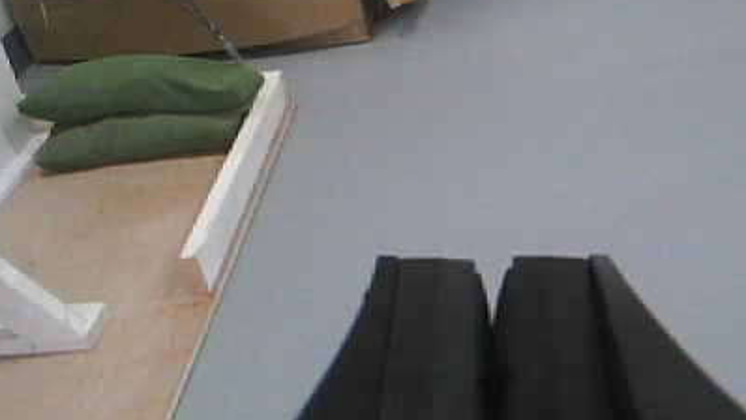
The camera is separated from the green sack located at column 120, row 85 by 75 inches.
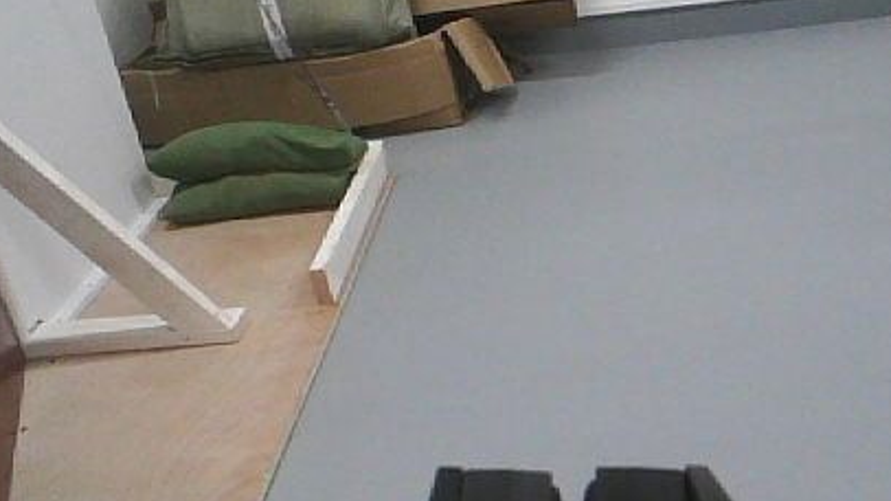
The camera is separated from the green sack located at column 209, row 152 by 96 inches.
